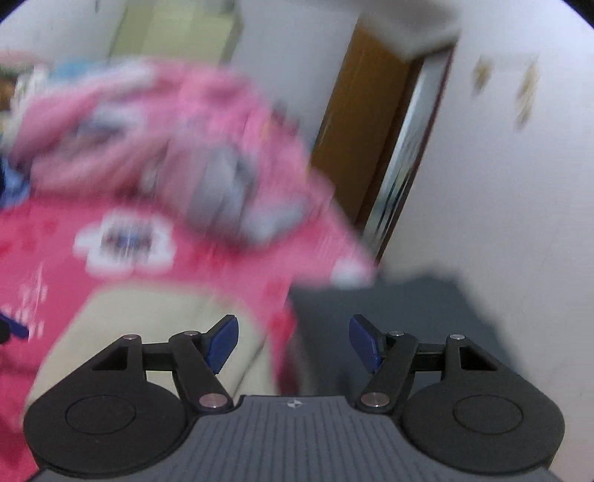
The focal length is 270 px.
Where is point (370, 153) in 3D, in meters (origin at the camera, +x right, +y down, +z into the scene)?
(0.725, -0.987, 2.461)

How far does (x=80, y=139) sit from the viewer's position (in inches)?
22.41

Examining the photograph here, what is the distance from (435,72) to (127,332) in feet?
8.067

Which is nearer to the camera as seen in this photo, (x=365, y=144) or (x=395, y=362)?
(x=395, y=362)

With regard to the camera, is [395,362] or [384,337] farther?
[384,337]

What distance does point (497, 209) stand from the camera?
3.465ft

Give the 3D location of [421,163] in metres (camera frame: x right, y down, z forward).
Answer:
(0.922, -0.675, 1.792)

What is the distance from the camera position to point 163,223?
2.286 ft

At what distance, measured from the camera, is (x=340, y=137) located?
2221 mm

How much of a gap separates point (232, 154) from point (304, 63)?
2.072m

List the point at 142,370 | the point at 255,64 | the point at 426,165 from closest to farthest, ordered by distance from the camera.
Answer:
the point at 142,370 < the point at 426,165 < the point at 255,64

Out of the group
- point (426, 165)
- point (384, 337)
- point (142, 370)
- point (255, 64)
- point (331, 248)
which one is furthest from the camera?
point (255, 64)

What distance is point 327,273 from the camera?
0.692 m

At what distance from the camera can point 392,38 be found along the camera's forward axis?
1.913m

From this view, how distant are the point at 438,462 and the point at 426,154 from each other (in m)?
2.070

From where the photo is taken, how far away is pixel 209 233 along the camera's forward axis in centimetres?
63.4

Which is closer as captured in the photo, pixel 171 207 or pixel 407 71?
pixel 171 207

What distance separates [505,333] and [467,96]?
136.2 centimetres

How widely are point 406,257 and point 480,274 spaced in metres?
0.714

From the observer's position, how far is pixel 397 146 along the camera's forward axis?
2527 mm

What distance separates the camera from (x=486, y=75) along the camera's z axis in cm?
102.2

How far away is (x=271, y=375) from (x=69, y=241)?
1.902 ft

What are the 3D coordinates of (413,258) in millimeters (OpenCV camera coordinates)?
(789, 16, 1732)
